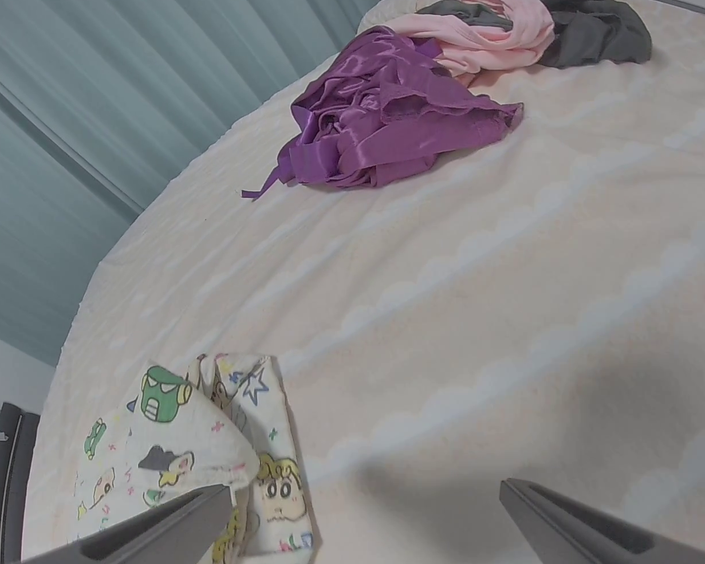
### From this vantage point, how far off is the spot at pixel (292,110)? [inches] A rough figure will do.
It's roughly 13 in from the lens.

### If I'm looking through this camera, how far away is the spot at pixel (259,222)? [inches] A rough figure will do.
14 in, roughly.

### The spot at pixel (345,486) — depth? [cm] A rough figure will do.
About 12 cm from the camera.

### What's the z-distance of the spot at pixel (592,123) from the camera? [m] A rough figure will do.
Depth: 0.19 m.

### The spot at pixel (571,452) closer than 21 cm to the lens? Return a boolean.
True

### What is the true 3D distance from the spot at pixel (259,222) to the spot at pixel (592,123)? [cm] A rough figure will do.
About 34 cm apart.

